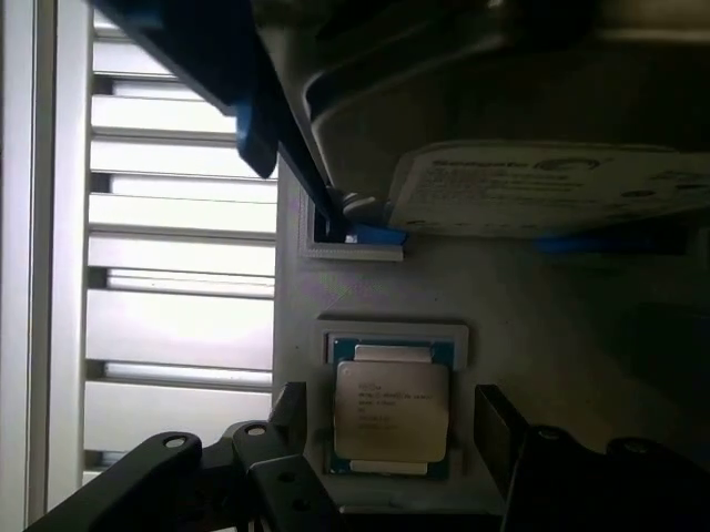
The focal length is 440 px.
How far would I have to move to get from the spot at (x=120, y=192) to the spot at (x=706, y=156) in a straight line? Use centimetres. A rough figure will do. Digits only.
19
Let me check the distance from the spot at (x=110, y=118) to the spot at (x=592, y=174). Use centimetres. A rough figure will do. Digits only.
19
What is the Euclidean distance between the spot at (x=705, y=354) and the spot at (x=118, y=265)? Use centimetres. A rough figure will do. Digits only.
22
